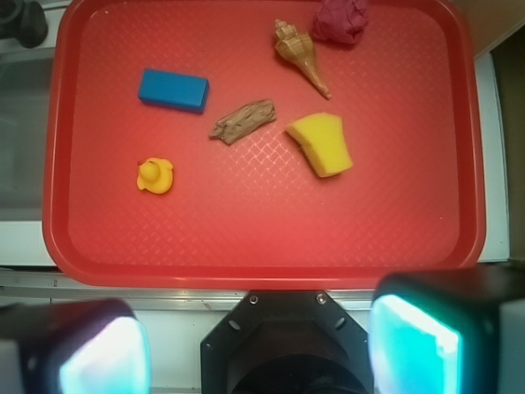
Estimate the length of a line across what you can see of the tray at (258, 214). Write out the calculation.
Physical size: about 40.2 cm
Edge pixels: (47, 135), (479, 135)
Size in pixels = 479 - 47 = 432 px
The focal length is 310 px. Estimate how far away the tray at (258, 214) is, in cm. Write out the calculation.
Distance from the camera = focal length * physical size / size in pixels = 310 * 40.2 / 432 = 28.8 cm
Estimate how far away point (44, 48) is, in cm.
29.4
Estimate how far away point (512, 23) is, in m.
0.233
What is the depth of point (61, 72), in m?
0.275
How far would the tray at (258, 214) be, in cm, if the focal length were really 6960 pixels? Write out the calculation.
Distance from the camera = focal length * physical size / size in pixels = 6960 * 40.2 / 432 = 647.7 cm
